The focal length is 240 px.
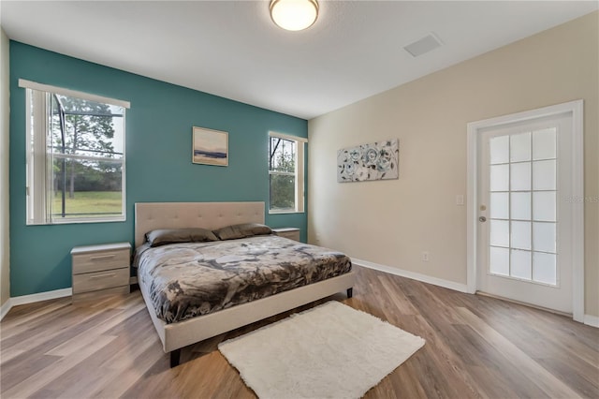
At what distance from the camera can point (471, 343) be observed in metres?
1.90

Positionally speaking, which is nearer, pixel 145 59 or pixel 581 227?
pixel 581 227

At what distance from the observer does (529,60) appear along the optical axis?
247cm

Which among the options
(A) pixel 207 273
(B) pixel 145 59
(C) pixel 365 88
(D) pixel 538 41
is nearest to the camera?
(A) pixel 207 273

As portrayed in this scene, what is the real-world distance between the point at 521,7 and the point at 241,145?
3.70 m

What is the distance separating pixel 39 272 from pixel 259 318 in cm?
260

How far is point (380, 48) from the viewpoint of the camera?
2.62 m

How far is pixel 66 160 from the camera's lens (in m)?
2.84

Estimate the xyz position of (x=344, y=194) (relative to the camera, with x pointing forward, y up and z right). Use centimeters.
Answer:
(440, 9, 83)

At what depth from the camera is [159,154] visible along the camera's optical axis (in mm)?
3400

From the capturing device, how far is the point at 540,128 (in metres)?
2.50

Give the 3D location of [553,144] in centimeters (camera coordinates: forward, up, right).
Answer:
(242, 55, 256)

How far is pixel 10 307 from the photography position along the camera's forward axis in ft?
7.97

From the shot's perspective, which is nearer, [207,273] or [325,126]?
[207,273]

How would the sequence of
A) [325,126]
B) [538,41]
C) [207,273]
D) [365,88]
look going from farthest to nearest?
[325,126], [365,88], [538,41], [207,273]

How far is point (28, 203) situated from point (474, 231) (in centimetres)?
502

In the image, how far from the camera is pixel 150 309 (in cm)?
205

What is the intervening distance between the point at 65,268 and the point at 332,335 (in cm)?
308

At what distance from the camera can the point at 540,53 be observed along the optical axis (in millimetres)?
2406

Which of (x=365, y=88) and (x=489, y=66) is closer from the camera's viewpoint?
(x=489, y=66)

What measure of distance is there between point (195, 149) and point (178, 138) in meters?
0.27

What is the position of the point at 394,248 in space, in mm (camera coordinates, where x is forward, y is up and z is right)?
(3656, -747, 1444)

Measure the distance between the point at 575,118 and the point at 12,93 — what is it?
18.2 feet
